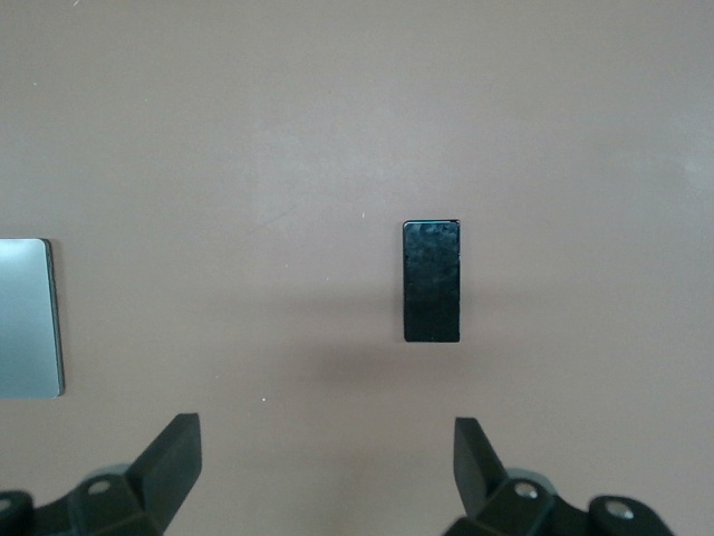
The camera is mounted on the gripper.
Estimate depth: the phone at (432, 280). Answer in a sentence.
Answer:
I'd estimate 55cm.
Give me the depth of the point at (210, 59). Answer in a sentence.
Answer:
The depth is 53cm.
The phone at (432, 280) from the point at (462, 85), distance? Tell me briefly.
Answer:
Roughly 25cm.
